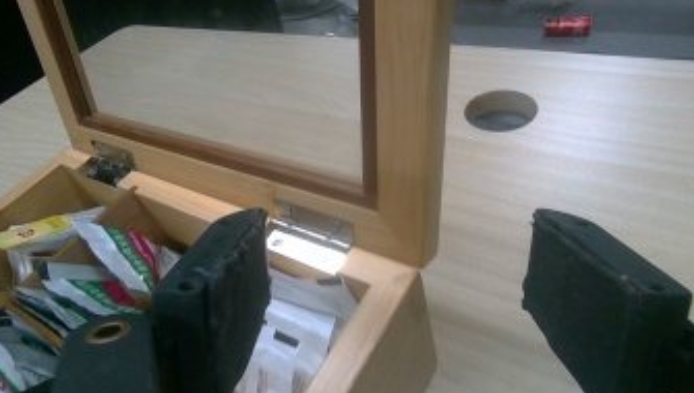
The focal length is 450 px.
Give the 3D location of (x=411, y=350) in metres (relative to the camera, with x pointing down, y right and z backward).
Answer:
(0.057, 0.024, -0.165)

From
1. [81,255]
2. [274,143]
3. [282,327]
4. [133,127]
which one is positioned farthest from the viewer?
[133,127]

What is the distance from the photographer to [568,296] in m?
0.081

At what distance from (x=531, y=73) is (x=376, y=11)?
0.849ft

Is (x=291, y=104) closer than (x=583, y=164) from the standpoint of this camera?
Yes

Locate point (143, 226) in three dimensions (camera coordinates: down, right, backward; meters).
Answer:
(0.015, -0.102, -0.228)

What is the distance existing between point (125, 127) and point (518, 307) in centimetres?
21.4

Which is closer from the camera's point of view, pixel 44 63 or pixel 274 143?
pixel 274 143

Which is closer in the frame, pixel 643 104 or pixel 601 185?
pixel 601 185

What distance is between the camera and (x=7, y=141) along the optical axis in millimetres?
453

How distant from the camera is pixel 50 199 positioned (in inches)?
9.97

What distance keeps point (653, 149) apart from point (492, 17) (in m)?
1.570

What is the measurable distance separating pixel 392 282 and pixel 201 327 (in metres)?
0.091

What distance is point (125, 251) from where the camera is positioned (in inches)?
7.64

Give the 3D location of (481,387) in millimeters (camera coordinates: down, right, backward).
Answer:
(83, 58, -190)

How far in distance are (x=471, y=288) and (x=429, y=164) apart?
0.111m

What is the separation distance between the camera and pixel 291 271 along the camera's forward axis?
0.176 m

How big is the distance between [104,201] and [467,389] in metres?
0.214

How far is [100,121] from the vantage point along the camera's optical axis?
24.1cm

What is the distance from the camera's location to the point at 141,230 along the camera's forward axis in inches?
8.96

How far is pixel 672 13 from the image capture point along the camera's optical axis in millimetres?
1428

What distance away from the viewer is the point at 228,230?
3.48 inches

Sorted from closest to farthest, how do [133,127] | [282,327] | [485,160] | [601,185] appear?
[282,327] < [133,127] < [601,185] < [485,160]
